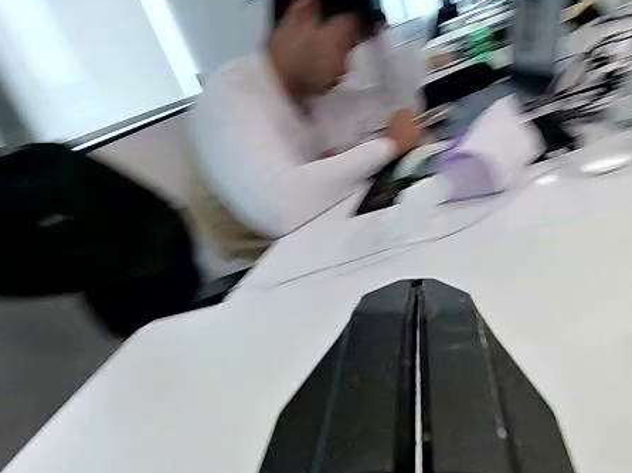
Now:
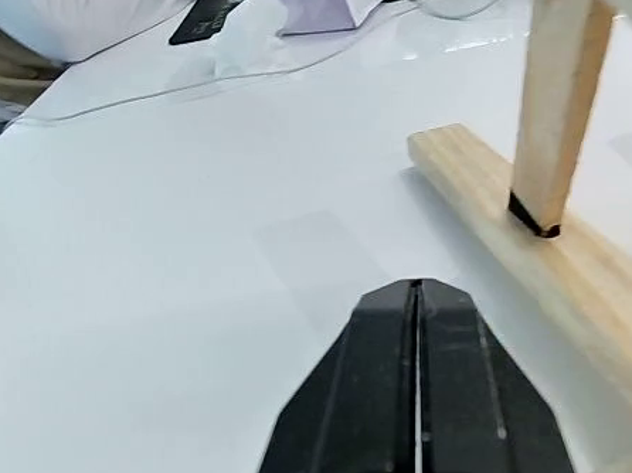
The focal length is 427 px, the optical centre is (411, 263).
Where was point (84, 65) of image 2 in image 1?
[289, 238]
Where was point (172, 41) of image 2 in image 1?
[357, 211]
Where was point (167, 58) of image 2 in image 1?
[351, 228]
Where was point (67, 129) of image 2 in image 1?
[279, 291]
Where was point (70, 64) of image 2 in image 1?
[278, 238]
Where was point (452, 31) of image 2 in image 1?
[598, 189]
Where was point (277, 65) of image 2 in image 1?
[436, 231]
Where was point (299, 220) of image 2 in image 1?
hidden
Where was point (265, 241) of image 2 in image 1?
hidden
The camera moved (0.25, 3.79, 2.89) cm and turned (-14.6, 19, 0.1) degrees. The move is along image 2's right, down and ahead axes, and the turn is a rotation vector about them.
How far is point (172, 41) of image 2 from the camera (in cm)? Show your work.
Match in image 1: (357, 211)
Lens distortion: small
Without the rotation = (357, 211) rotated by (14.6, -19, -0.1) degrees = (190, 81)
Parallax in y = 81 - 41 = 40 px
Pixels from centre = 81 - 263 = -182 px
Depth = (focal length × move down - pixels from centre × move ahead) / parallax = (427 × 3.79 - (-182) × 2.89) / 40 = (1618.33 - (-525.98)) / 40 = 2144.31 / 40 = 53.6 cm
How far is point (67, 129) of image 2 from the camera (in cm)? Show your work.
Match in image 1: (279, 291)
Lens distortion: small
Without the rotation = (279, 291) rotated by (14.6, -19, -0.1) degrees = (94, 175)
Parallax in y = 175 - 129 = 46 px
Pixels from centre = 175 - 263 = -88 px
Depth = (focal length × move down - pixels from centre × move ahead) / parallax = (427 × 3.79 - (-88) × 2.89) / 46 = (1618.33 - (-254.32)) / 46 = 1872.65 / 46 = 40.7 cm
